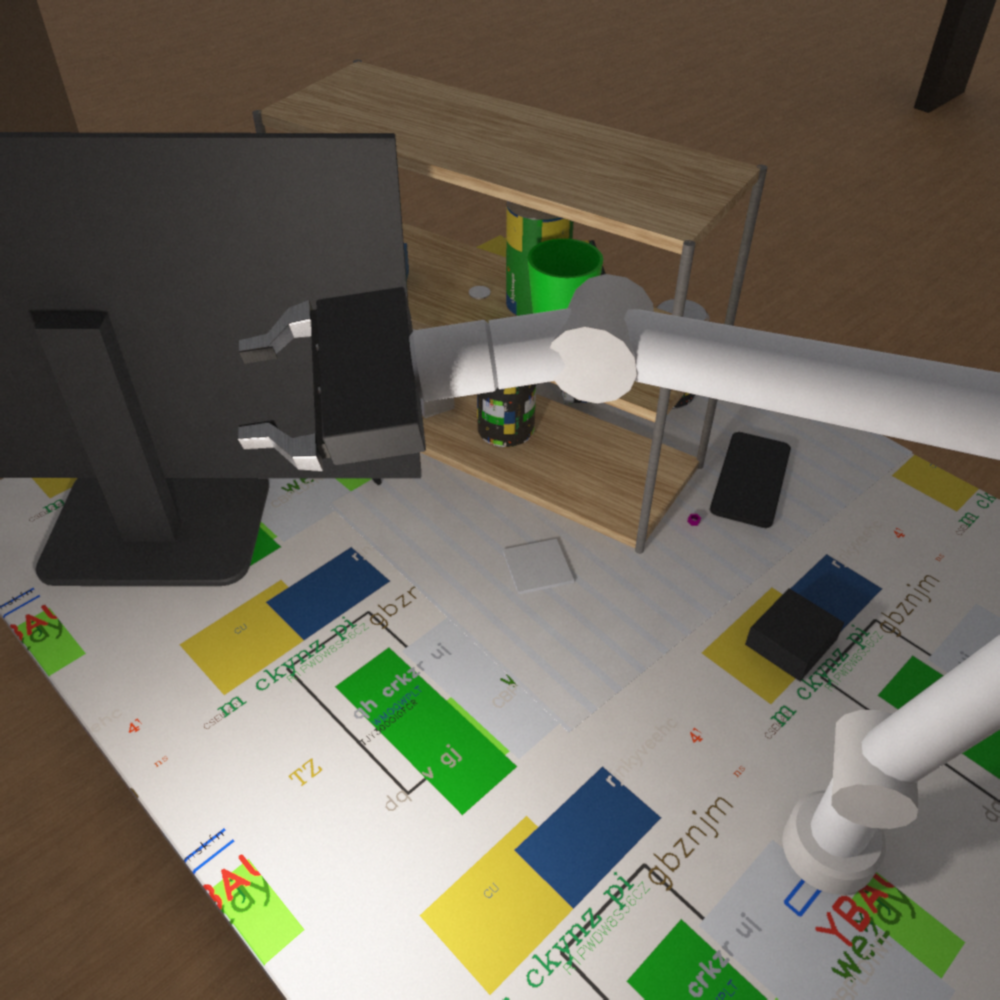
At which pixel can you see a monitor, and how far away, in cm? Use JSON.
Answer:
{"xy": [163, 325], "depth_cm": 83.2}

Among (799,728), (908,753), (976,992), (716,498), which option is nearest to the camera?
(908,753)

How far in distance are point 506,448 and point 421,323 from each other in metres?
0.197

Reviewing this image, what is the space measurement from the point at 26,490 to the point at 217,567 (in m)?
0.274

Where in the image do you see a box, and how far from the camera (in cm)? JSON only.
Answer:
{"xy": [794, 634], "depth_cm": 88.8}

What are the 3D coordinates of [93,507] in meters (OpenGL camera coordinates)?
(-0.446, -0.008, -1.030)

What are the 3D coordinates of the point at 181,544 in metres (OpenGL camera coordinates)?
(-0.337, -0.047, -0.991)

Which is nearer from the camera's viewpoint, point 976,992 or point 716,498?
point 976,992

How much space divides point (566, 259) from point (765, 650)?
1.385ft

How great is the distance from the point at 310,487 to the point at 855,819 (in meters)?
0.661

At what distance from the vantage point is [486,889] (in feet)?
2.447

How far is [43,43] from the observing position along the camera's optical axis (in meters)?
2.255

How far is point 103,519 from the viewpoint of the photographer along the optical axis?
1.017 metres

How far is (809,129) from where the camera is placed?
3.259m

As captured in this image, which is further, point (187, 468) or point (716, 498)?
point (716, 498)

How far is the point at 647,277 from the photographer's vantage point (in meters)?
2.586

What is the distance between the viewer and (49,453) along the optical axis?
3.085 feet

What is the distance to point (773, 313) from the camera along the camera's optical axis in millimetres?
2464

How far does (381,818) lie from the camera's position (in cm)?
78.8
